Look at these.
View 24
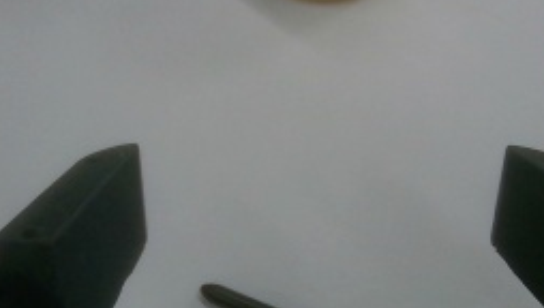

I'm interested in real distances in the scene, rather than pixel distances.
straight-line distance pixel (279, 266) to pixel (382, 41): 18.0 centimeters
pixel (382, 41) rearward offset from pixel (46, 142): 7.7 centimeters
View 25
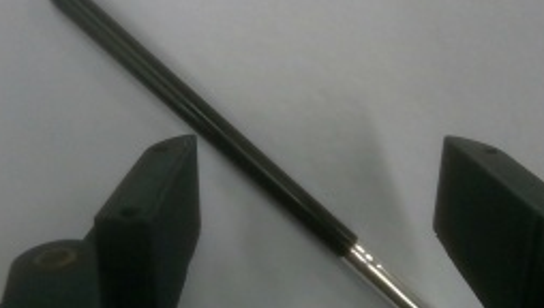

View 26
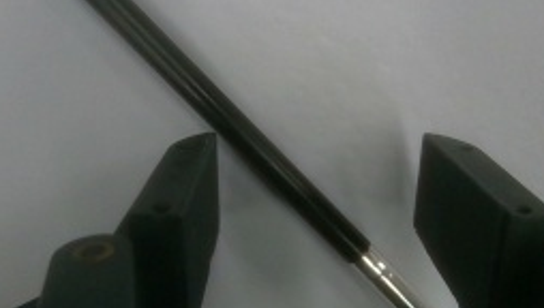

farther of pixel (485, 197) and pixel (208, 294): pixel (208, 294)
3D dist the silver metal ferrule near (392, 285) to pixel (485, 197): 5.9 centimeters
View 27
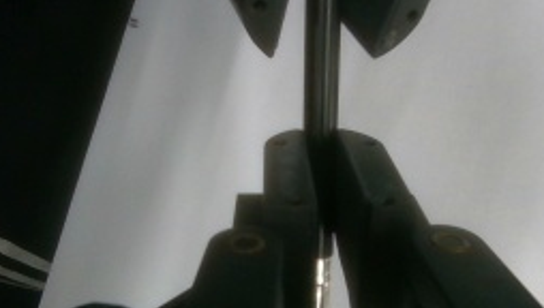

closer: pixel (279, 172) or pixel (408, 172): pixel (279, 172)
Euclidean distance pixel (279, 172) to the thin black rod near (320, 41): 2.6 centimeters
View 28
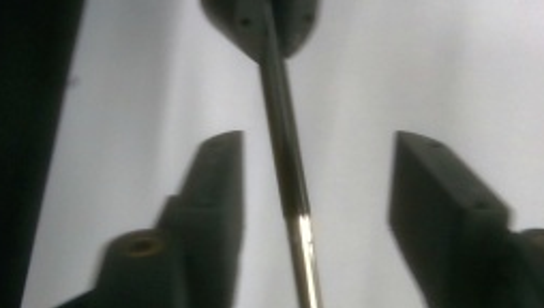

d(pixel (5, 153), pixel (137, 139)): 4.8 centimeters
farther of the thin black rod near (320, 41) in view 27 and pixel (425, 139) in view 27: pixel (425, 139) in view 27
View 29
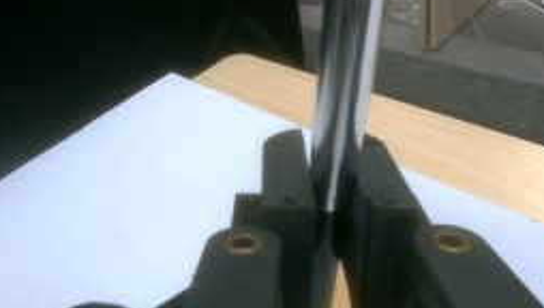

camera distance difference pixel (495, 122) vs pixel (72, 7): 62.4 centimeters
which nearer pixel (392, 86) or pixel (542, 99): pixel (542, 99)
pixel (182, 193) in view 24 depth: 21.8 centimeters
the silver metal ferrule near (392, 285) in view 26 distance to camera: 12.6 centimeters
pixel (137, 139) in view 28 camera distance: 19.0 centimeters
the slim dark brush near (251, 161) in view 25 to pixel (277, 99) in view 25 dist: 1.9 centimeters
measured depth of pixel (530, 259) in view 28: 6.7 centimeters
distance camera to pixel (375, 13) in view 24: 33.0 centimeters
